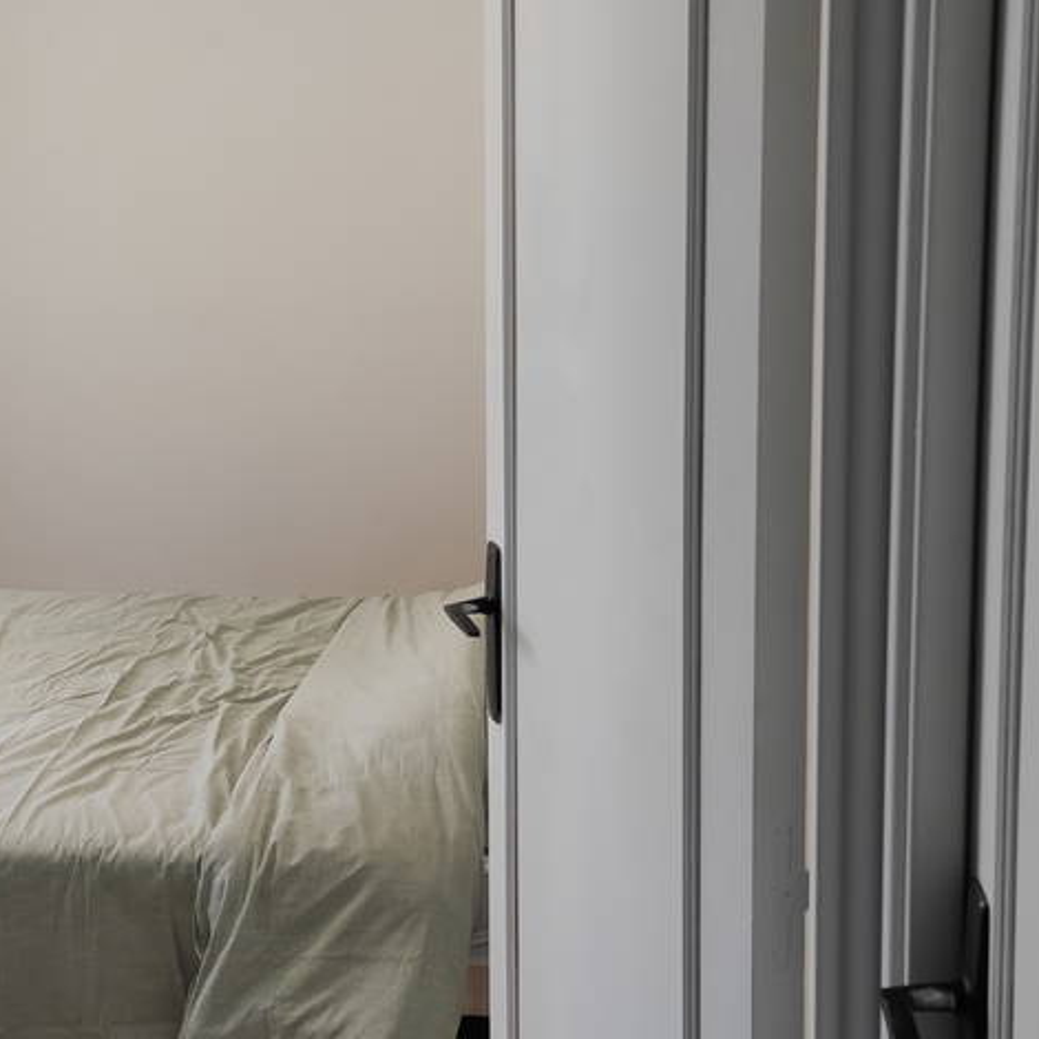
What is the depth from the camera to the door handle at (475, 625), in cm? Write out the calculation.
Opposite edges: (490, 541), (494, 723)
True size parallel to the image plane ≈ 22.0 cm
Size in the image = √((494 − 490)² + (723 − 541)²) = 182 px
Focal length ≈ 1260 px
Depth = focal length × true size / size in the image = 1260 × 22.0 / 182 = 152.3 cm
